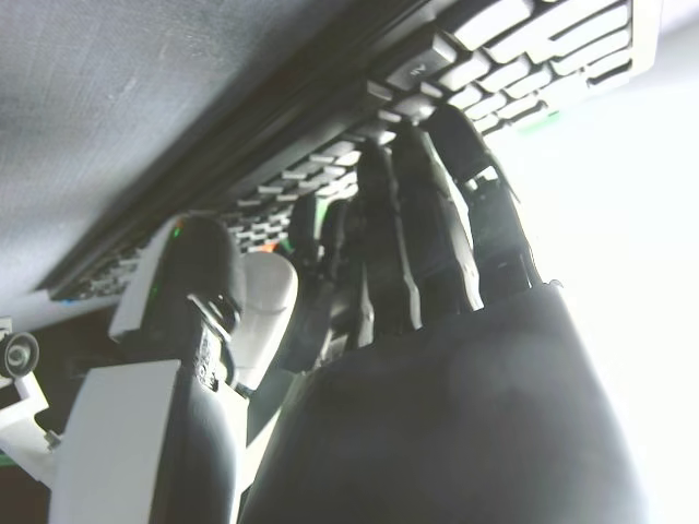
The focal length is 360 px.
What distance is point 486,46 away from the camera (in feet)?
0.393

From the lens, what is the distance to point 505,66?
0.136 metres
